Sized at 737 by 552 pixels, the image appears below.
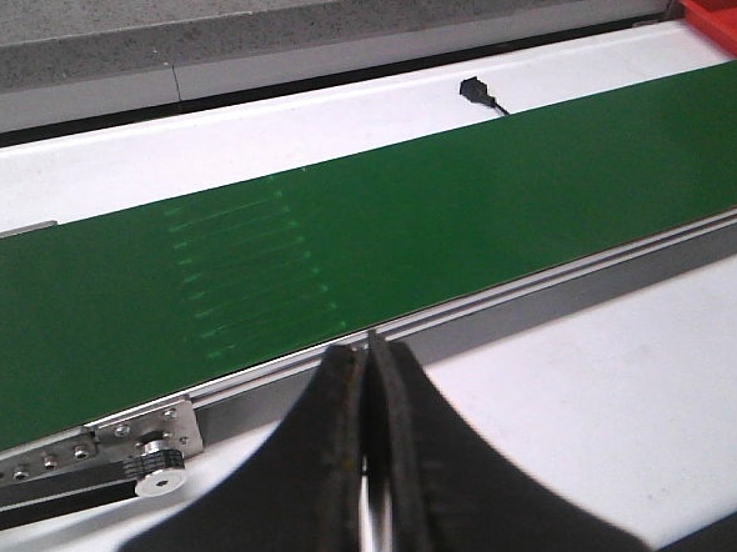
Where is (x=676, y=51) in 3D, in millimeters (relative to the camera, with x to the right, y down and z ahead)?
(351, -256, 696)

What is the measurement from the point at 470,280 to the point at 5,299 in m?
0.279

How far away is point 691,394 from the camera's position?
42.1cm

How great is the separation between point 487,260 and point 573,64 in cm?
38.3

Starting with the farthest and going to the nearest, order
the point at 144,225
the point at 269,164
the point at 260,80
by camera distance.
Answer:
the point at 260,80
the point at 269,164
the point at 144,225

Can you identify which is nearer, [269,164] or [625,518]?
[625,518]

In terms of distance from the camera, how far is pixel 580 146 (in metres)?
0.469

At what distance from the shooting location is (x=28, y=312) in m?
0.358

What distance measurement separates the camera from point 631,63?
677 mm

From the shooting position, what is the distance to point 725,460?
1.289 ft

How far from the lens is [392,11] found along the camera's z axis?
0.577m

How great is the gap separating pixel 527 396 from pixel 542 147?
188 millimetres

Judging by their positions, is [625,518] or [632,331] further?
[632,331]

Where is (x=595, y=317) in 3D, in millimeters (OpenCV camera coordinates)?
(167, 30, 456)

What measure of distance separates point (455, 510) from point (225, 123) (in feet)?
1.831

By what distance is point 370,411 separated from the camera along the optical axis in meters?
0.114

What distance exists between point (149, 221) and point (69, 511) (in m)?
0.177

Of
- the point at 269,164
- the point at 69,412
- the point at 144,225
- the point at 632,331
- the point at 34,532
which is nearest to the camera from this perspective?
the point at 69,412

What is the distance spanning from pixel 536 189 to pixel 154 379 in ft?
0.931

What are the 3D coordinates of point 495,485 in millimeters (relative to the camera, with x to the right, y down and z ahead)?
(15, 24, 72)

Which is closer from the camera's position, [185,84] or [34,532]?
[34,532]

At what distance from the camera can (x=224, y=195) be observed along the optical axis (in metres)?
0.423

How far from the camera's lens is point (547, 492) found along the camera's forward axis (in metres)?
0.070
